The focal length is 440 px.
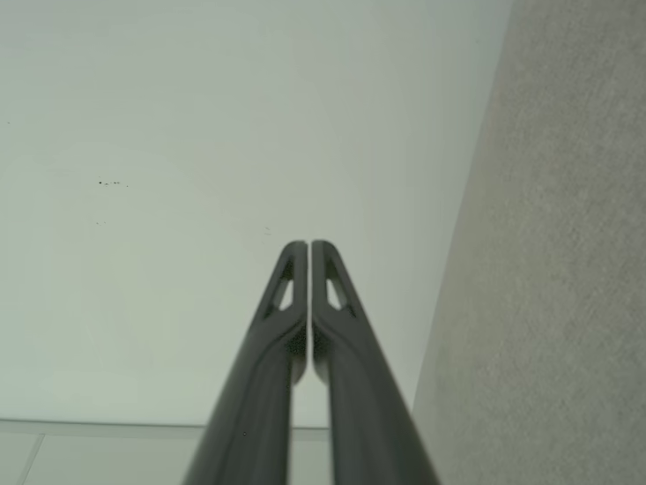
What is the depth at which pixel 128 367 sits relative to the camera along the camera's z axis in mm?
924

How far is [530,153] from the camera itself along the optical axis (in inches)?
10.61

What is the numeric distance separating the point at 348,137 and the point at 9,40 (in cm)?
47.6

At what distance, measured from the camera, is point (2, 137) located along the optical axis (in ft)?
2.020

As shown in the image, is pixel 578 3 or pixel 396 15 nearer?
pixel 578 3

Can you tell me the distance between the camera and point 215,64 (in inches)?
21.86

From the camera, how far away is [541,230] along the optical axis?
0.845ft

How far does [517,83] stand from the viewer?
0.288 metres

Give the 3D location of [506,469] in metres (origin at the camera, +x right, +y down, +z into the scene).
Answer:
(0.129, 0.159, 0.309)

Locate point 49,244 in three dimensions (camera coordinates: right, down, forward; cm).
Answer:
(-48.0, 0.3, 73.0)

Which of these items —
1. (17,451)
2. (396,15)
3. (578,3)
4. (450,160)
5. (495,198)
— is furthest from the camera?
(17,451)

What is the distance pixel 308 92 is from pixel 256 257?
30.4 cm

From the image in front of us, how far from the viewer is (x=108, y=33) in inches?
20.92

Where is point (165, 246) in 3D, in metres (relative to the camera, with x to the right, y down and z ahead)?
(-0.274, 0.006, 0.737)

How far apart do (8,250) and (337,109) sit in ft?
2.076

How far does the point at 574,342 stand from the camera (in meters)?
0.228

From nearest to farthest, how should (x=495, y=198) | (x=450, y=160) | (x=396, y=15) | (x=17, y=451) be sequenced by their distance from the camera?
(x=495, y=198) → (x=396, y=15) → (x=450, y=160) → (x=17, y=451)

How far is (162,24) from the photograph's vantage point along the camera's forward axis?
52.6cm

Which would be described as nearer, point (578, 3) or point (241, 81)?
point (578, 3)

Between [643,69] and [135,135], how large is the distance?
1.993 ft

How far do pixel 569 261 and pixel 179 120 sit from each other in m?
0.535

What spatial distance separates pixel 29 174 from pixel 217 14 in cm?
39.9
